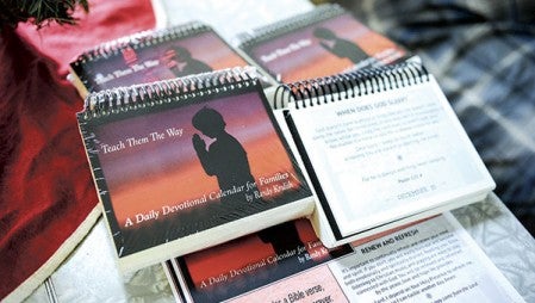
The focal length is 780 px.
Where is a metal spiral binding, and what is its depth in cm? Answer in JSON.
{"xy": [166, 91], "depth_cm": 52.7}
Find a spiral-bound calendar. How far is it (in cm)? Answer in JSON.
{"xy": [190, 164], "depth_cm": 50.3}
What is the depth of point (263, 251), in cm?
51.6
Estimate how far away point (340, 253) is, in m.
0.525
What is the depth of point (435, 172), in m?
0.546
